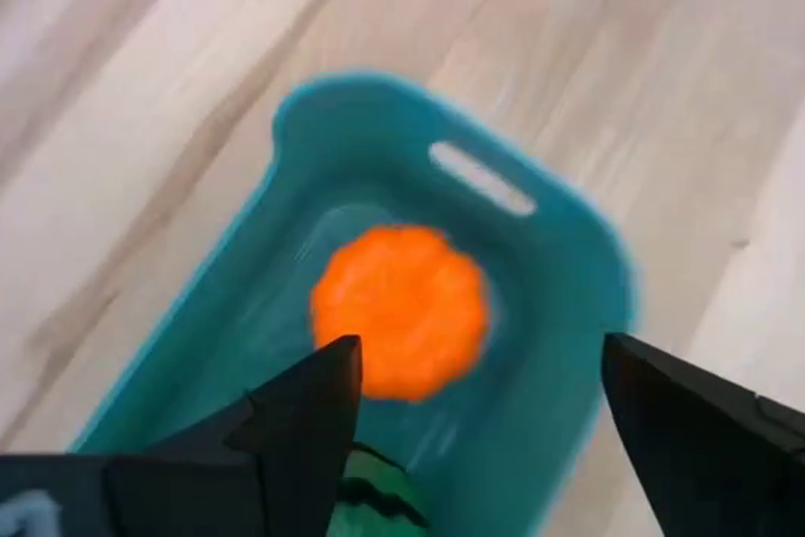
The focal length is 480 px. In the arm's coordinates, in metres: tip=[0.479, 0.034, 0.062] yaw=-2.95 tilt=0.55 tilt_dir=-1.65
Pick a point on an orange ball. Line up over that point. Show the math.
Orange ball: pixel (400, 312)
Where the gripper would land: (443, 352)
Error right in the image ≈ -0.014 m
Error up in the image ≈ 0.013 m
Image right, in the arm's axes = (cos(yaw), sin(yaw)) = (cos(-2.95), sin(-2.95)) = (-0.982, -0.190)
Image up, in the arm's axes = (-sin(yaw), cos(yaw)) = (0.190, -0.982)
Move = error right × image right + error up × image up = -0.014 × (-0.982, -0.190) + 0.013 × (0.190, -0.982) = (0.016, -0.010) m
New position = tip + move = (0.479, 0.034) + (0.016, -0.010) = (0.495, 0.024) m
Length of the move = √(0.016² + (-0.010)²) = 0.019 m
Lined up before the move (within 0.02 m)? 0.019 < 0.02, so yes
